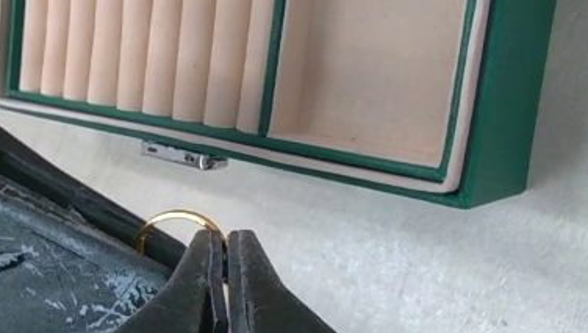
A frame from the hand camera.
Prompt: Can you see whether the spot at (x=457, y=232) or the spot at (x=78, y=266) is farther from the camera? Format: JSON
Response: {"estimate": "spot at (x=457, y=232)"}

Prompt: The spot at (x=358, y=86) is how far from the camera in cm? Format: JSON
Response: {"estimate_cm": 23.2}

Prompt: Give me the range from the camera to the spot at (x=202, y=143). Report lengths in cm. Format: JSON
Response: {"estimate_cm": 24.3}

